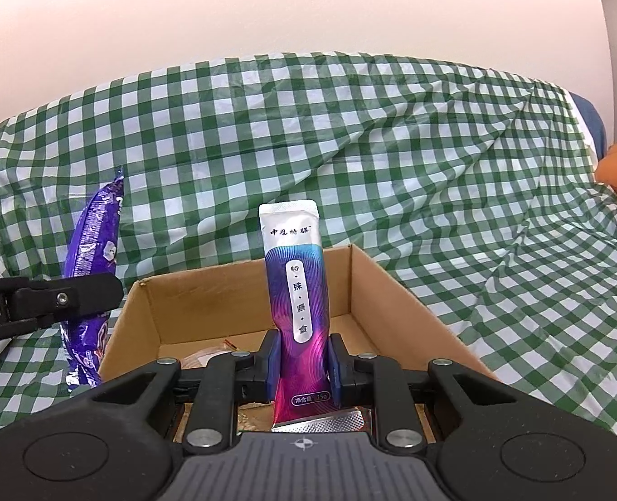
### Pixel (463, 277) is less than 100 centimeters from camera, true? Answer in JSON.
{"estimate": true}

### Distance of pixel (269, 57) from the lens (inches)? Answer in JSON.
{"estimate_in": 24.5}

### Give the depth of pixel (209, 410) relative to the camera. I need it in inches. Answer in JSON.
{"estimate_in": 2.6}

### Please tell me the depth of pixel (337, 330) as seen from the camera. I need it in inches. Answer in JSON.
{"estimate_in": 17.2}

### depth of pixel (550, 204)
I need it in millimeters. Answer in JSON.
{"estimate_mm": 790}

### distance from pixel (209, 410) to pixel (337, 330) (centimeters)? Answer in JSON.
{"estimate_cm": 38.3}

